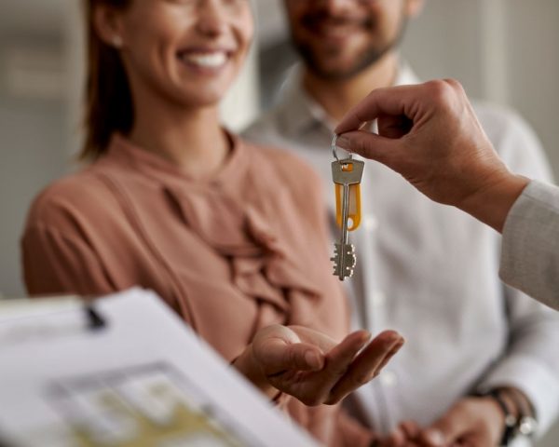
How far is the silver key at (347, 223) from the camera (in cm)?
67.0
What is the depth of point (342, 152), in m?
0.668
